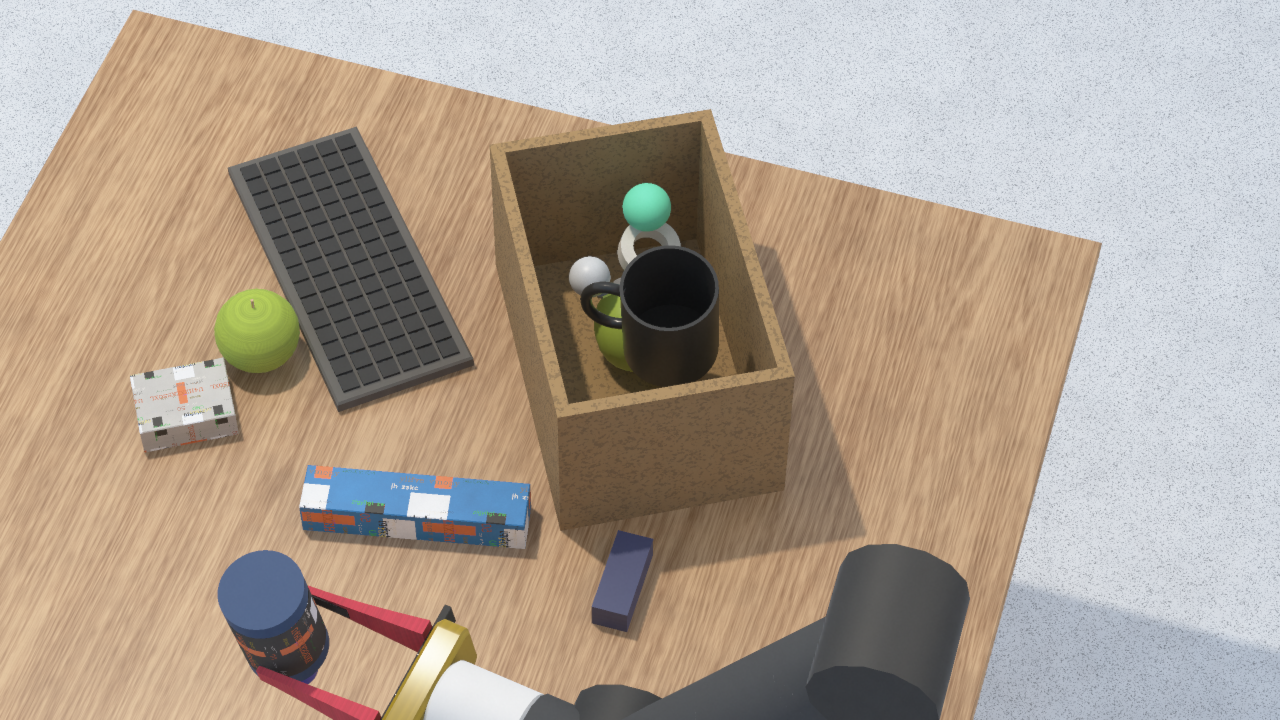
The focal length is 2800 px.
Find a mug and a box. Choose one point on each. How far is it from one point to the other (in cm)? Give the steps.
Mug: at (664, 314), depth ≈ 245.7 cm
Box: at (184, 404), depth ≈ 246.2 cm
Difference across the image ≈ 42.9 cm
Depth difference = 246.2 - 245.7 = 0.5 cm
Straight-line distance = sqrt(difference across the image^2 + depth difference^2) = sqrt(42.9^2 + 0.5^2) = 42.9 cm
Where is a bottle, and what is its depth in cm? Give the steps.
Pixel: (274, 615)
Edge pixels: (236, 639), (313, 600)
Apparent size = sqrt((313 - 236)^2 + (639 - 600)^2) = 86 px
Physical size ≈ 6.2 cm
Distance from the camera = focal length * physical size / apparent size = 2800 * 6.2 / 86 = 201.9 cm
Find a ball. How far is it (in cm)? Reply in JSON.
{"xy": [588, 273], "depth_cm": 244.5}
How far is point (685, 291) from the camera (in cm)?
243.7
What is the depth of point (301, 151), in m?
2.654
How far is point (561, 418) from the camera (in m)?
2.289
